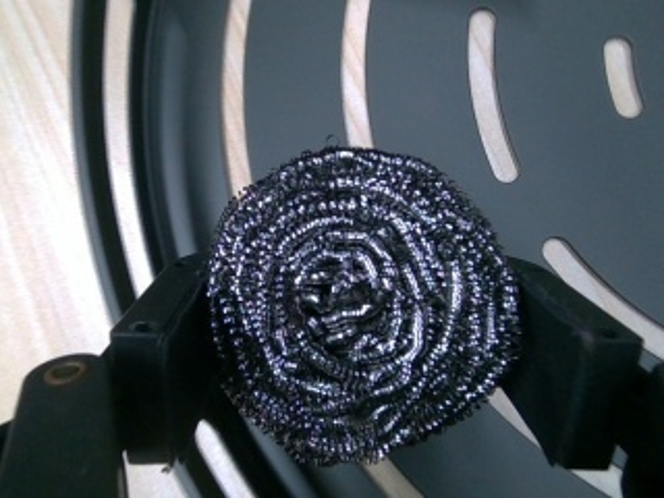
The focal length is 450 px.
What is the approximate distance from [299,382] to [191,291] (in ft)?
0.087

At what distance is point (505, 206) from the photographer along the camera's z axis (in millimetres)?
138

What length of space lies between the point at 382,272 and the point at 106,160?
123 mm

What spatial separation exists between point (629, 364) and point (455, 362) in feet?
0.080

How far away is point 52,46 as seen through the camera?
155mm

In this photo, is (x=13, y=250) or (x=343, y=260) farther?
(x=13, y=250)

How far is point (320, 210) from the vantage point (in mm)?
69

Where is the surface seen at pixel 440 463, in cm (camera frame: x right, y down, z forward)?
(3.1, 6.2, 13.1)

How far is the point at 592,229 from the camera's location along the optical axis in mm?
135

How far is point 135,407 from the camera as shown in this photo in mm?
65

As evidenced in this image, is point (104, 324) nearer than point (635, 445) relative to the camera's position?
No

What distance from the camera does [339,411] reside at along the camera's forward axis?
0.064m

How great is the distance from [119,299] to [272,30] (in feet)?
0.336

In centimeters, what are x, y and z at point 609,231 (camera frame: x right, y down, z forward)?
(8.0, -0.5, 13.5)

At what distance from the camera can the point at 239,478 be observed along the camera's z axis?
13.5cm

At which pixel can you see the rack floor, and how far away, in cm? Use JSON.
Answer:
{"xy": [596, 115], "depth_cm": 13.9}

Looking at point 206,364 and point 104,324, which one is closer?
point 206,364

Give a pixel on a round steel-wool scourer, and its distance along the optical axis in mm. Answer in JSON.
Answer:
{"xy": [362, 301], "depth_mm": 64}

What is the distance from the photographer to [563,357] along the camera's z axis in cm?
6.9
